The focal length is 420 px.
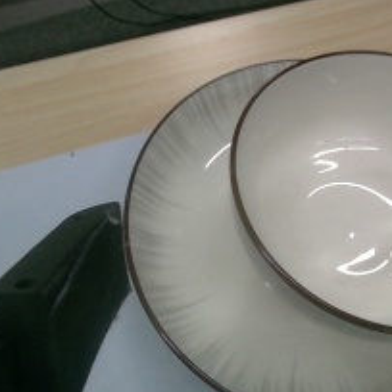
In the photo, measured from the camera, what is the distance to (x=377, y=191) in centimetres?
20.6

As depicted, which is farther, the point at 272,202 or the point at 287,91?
the point at 272,202

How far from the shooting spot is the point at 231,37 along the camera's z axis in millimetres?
311

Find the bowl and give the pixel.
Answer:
(381,189)

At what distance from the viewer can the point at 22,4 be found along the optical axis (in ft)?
4.713

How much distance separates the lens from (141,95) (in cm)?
28.7

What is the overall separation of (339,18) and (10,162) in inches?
10.22

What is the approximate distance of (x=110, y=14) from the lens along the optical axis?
4.334ft

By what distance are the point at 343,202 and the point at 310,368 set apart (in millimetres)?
83

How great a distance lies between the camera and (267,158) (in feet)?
0.683

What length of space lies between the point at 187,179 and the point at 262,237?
46 mm

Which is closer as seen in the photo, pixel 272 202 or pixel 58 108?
pixel 272 202

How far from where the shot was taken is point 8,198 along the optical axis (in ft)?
0.727

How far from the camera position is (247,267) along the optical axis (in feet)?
0.629

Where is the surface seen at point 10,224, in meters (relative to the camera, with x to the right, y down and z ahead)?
(-0.090, 0.014, 0.214)

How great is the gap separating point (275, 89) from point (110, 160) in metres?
0.107

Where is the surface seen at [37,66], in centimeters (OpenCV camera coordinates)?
(-11.0, -9.1, 30.2)

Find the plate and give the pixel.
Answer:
(198,285)

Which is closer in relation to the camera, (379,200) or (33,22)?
(379,200)
